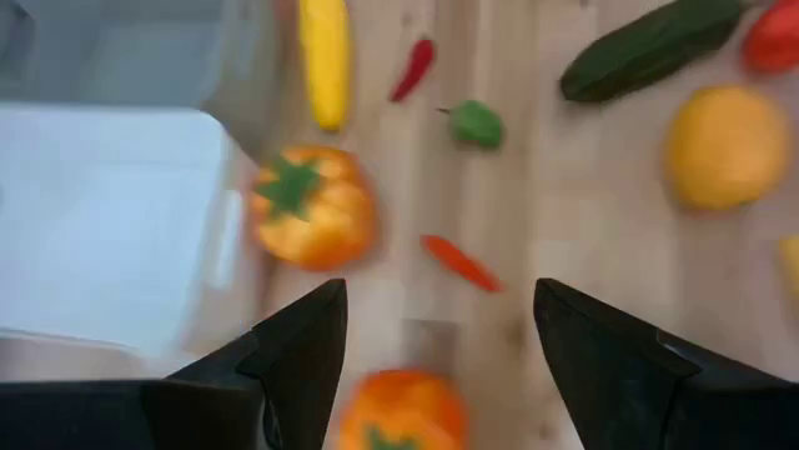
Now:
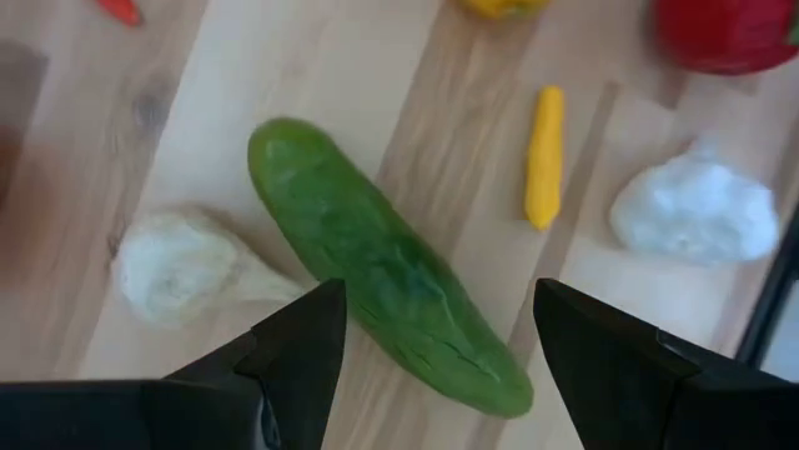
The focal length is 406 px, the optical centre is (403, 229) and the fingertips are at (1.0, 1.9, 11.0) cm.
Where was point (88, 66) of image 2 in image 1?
[479, 323]
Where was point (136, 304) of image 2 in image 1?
out of view
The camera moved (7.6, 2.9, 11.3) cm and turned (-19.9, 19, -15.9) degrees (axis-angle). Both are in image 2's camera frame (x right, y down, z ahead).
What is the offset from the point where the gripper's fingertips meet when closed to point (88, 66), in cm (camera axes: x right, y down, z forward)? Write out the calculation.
In image 1: (479, 323)
Lens distortion: small
With the camera's turn undone = (479, 323) rotated by (19.9, -19, 15.9) degrees = (335, 179)
Disparity in x = 335 − 88 = 247 px
Pixels from centre = 335 − 403 = -68 px
Depth = (focal length × move right − pixels from centre × move ahead) / disparity = (406 × 7.6 − (-68) × 11.3) / 247 = (3085.6 − (-768.4)) / 247 = 3854 / 247 = 15.6 cm
Right of the camera ≈ -12.3 cm
Down from the camera ≈ -6.3 cm
Offset = (right, down, depth) − fingertips = (-12.3, -6.3, 15.6) − (1.0, 1.9, 11.0) = (-13.3, -8.2, 4.6) cm
Is that point where the fingertips would close? no
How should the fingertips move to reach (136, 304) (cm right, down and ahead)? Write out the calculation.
In image 1: out of view, so can't triangulate
Depth ≈ 13.0 cm
Right of the camera = (x − centre x) × depth / focal length = (136 − 403) × 13.0 / 406 = -8.5 cm
Down from the camera = (y − centre y) × depth / focal length = (304 − 229) × 13.0 / 406 = 2.4 cm
Offset = (right, down, depth) − fingertips = (-8.5, 2.4, 13.0) − (1.0, 1.9, 11.0) = (-9.5, 0.5, 2.0) cm
Is that point where the fingertips would close? no
